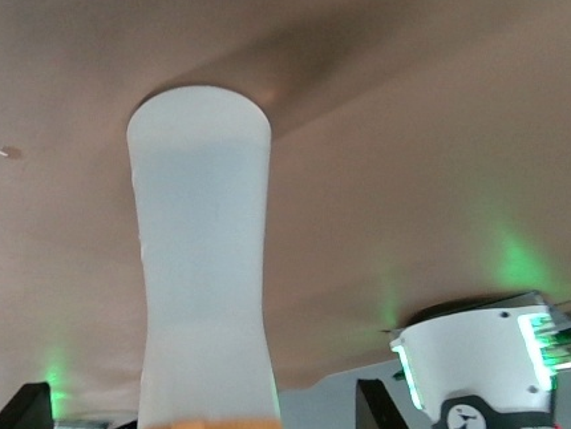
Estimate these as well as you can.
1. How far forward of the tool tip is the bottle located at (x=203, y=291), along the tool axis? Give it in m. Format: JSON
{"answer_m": 0.034}
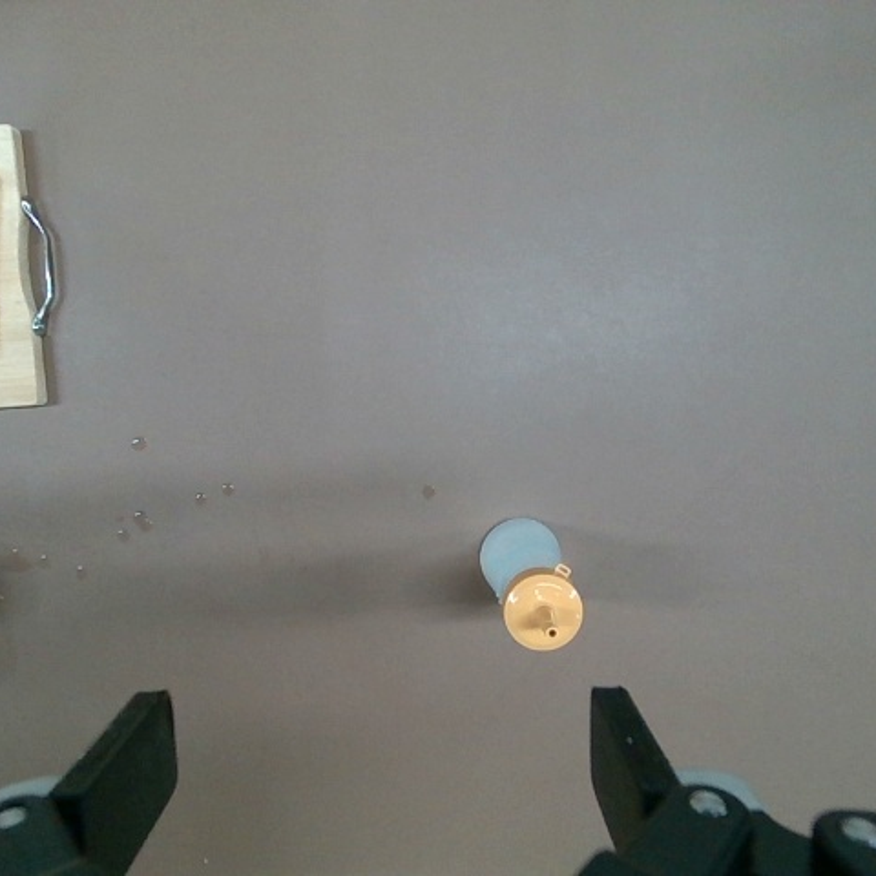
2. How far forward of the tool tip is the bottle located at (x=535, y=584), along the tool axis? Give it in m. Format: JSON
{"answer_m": 0.289}
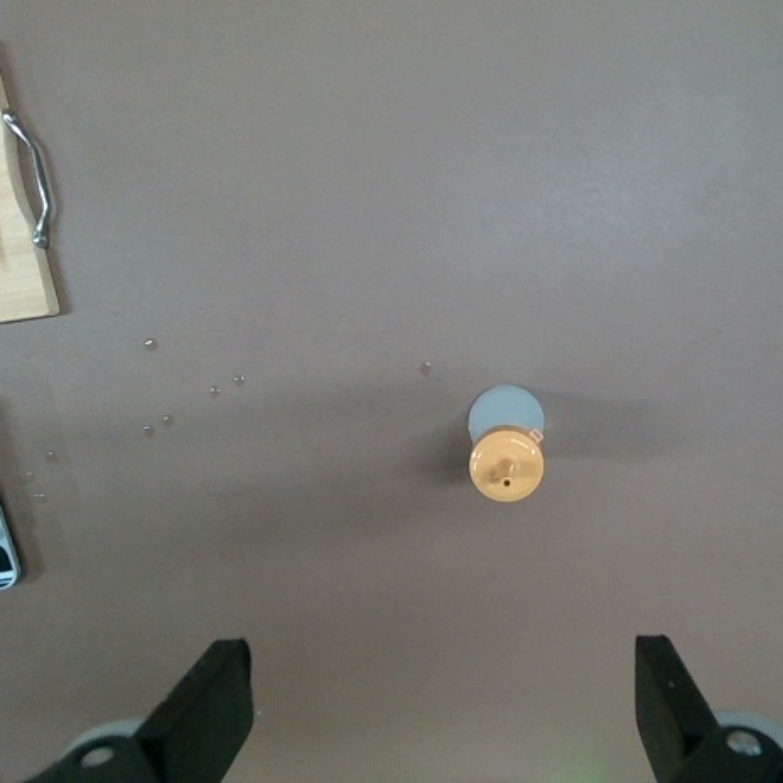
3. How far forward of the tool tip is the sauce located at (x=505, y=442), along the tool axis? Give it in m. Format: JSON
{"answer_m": 0.290}
